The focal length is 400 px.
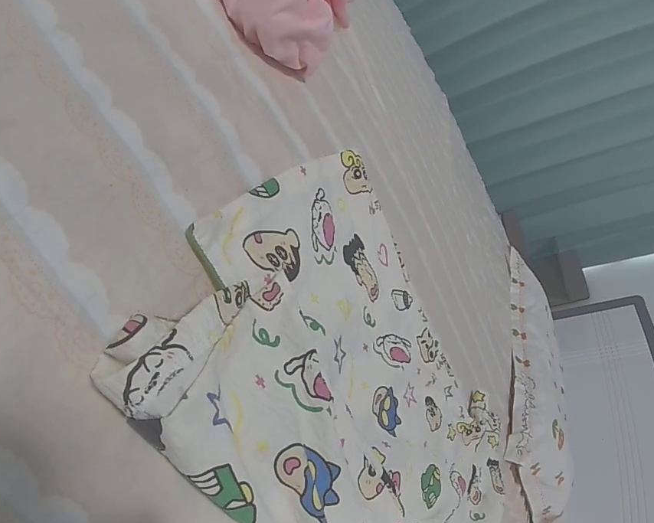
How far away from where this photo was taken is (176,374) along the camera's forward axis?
149mm

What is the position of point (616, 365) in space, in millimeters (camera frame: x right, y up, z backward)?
(986, -298, -1160)

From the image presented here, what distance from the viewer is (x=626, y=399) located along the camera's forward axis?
104.7 centimetres

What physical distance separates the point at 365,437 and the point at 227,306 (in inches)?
6.39

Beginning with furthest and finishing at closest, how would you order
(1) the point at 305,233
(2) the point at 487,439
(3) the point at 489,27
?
(3) the point at 489,27, (2) the point at 487,439, (1) the point at 305,233

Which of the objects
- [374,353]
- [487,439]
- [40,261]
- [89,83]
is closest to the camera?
[40,261]

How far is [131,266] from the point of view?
0.573 ft

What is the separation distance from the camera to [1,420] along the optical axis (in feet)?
0.338

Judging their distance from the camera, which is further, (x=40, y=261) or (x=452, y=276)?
(x=452, y=276)

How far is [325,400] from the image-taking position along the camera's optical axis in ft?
0.767

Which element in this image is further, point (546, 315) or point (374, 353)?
point (546, 315)

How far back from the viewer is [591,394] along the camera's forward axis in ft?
3.650

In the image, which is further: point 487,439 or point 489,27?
point 489,27

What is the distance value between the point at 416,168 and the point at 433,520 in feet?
1.643

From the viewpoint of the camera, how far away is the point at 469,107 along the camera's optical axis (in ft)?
4.901

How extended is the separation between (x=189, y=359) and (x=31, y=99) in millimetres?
144

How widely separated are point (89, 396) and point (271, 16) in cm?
31.7

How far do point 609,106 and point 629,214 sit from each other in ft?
1.574

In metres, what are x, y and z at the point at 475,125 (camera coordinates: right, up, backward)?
(0.575, 0.540, -1.528)

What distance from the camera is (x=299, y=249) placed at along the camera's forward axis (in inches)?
11.32

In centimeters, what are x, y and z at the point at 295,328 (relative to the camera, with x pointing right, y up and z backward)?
(-2.0, -4.2, -24.7)

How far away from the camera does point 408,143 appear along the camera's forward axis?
64.4 centimetres

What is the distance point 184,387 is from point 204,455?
0.107ft
